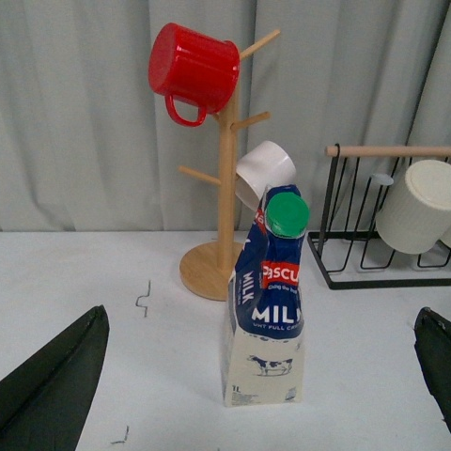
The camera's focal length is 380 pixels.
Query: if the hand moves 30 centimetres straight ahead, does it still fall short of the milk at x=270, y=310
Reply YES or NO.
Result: NO.
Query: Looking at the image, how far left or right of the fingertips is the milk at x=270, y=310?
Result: Right by 0.027 metres.
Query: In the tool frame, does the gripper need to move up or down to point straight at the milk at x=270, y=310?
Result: Down.
